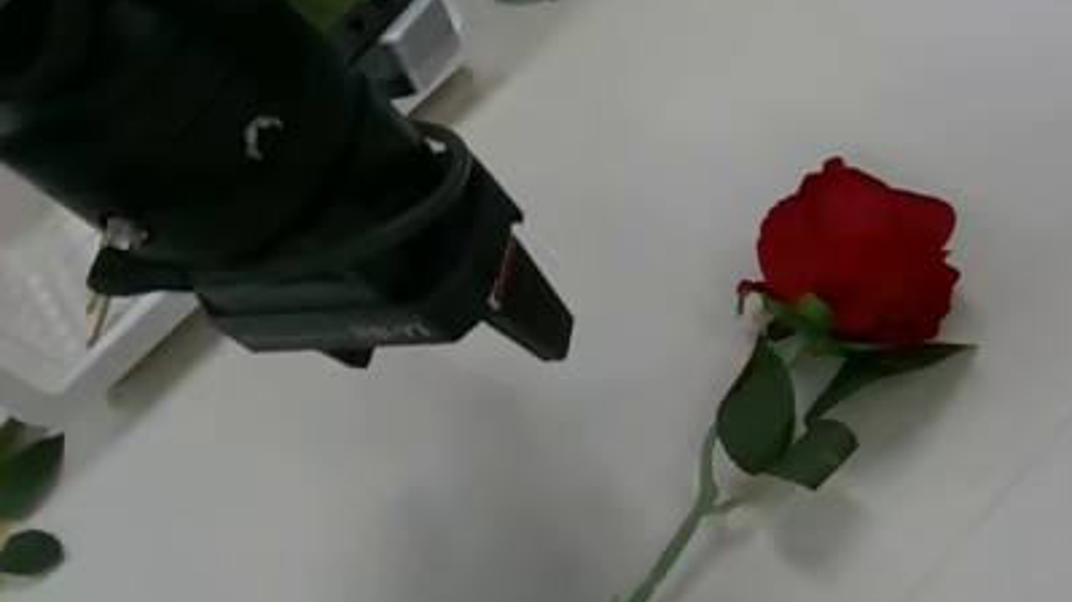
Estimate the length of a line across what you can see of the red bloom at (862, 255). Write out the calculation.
Real size ≈ 7.9 cm
Edge pixels: (766, 216), (952, 293)
Apparent size = sqrt((952 - 766)^2 + (293 - 216)^2) = 201 px
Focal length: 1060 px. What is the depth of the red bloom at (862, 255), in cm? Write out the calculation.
Depth = focal length * real size / apparent size = 1060 * 7.9 / 201 = 41.7 cm
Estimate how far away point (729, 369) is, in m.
0.461
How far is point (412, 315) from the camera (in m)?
0.337
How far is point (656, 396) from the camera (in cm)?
46.8
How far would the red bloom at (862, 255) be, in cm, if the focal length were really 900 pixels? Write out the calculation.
Depth = focal length * real size / apparent size = 900 * 7.9 / 201 = 35.4 cm
